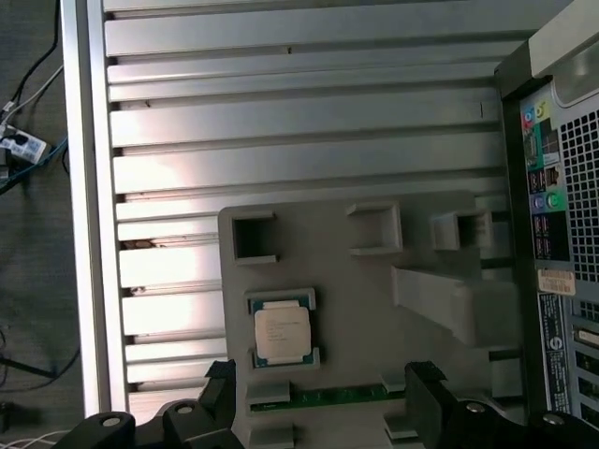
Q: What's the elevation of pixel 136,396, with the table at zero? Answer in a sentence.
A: Its height is 0.00m.
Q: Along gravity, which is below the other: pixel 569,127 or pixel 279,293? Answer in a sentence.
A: It's pixel 279,293.
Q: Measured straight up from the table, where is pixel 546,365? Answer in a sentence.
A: It's 0.02m up.
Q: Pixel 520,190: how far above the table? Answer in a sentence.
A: Its height is 0.02m.
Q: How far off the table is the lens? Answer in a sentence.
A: It's 0.31m up.
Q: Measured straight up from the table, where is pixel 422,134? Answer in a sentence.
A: Its height is 0.00m.
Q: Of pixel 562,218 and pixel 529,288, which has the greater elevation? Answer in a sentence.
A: It's pixel 562,218.
